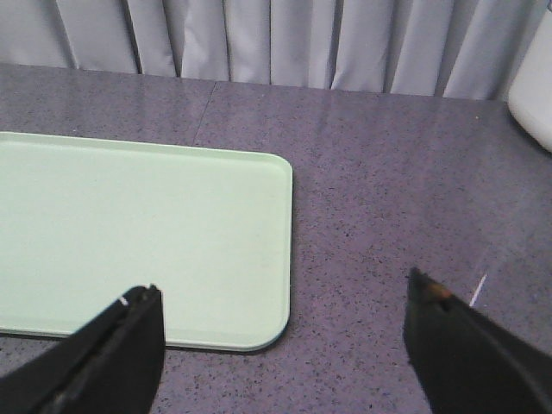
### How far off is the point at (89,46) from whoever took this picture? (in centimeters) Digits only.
69.2

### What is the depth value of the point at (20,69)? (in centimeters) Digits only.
70.0

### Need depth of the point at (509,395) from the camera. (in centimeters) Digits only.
6.8

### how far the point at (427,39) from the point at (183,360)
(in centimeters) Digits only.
58.7

